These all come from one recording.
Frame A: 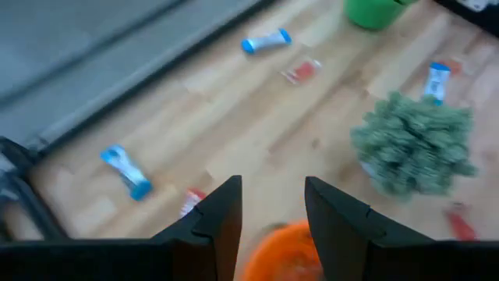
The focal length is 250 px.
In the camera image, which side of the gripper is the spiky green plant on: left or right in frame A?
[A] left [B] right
[B]
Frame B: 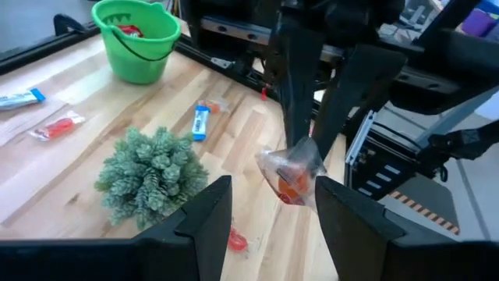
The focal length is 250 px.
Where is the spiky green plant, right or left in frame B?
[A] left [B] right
[A]
